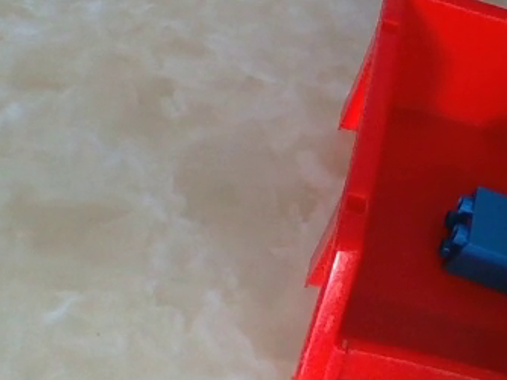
Forward gap along the gripper's axis between gripper tips and the small blue plastic brick @ (500,241)?
[A] 15 centimeters
[B] 68 centimeters
[C] 145 centimeters
[D] 32 centimeters
Answer: [A] 15 centimeters
For alignment with the small blue plastic brick @ (500,241), what lateral step should the arm take?
[A] 10 centimeters left
[B] 10 centimeters right
Answer: [B] 10 centimeters right
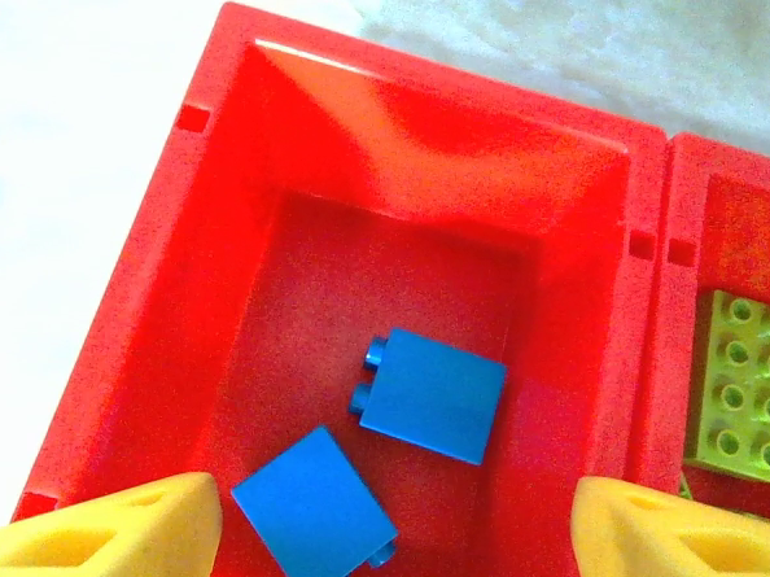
Forward gap along the gripper's axis between gripper tips and the red tray @ (350,188)?
[A] 6 centimeters
[B] 3 centimeters
[C] 12 centimeters
[D] 24 centimeters
Answer: [C] 12 centimeters
For alignment with the lime green lego @ (739,411), what lateral step should the arm take?
[A] 12 centimeters left
[B] 12 centimeters right
Answer: [B] 12 centimeters right
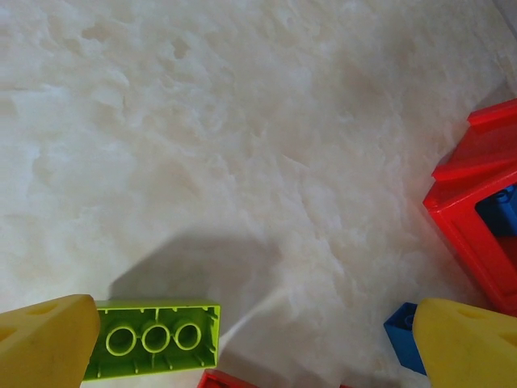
Forward gap along the gripper's axis between gripper tips and the blue block @ (498,209)?
[A] 7 centimeters
[B] 14 centimeters
[C] 10 centimeters
[D] 19 centimeters
Answer: [D] 19 centimeters
For alignment with the blue block @ (498,209), what lateral step should the arm take?
[A] 23 centimeters right
[B] 23 centimeters left
Answer: [A] 23 centimeters right
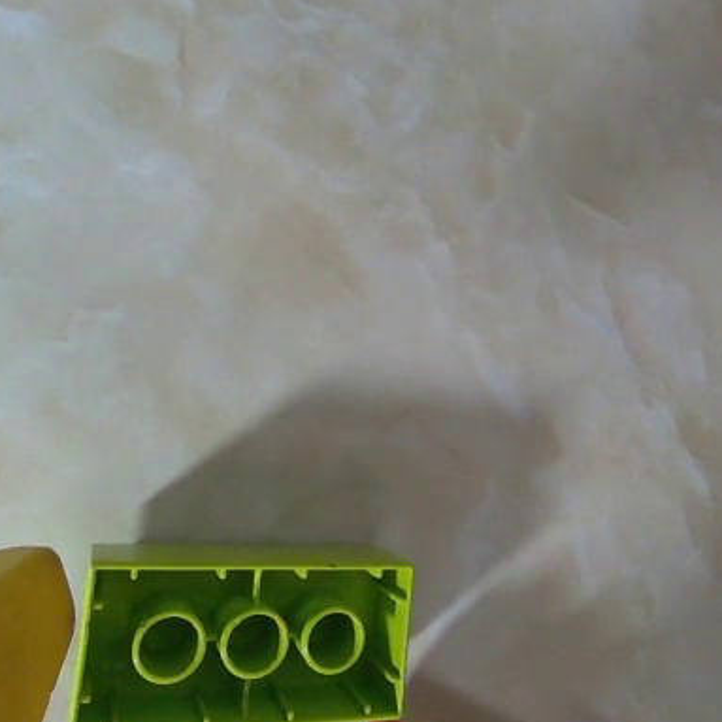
Forward gap along the gripper's axis between gripper tips and the lime green lego @ (204,638)? Roughly is fine.
Answer: 3 centimeters
For alignment with the lime green lego @ (204,638), what lateral step should the arm take?
[A] 4 centimeters right
[B] 4 centimeters left
Answer: [B] 4 centimeters left
